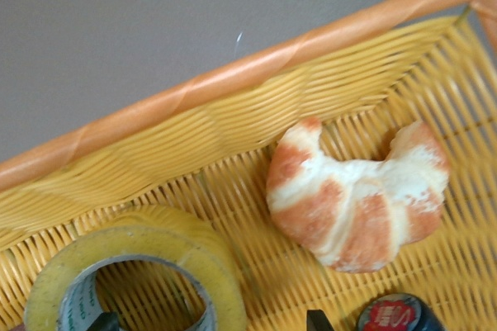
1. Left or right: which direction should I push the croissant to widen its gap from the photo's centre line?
right
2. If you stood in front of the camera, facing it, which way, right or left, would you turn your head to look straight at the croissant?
left
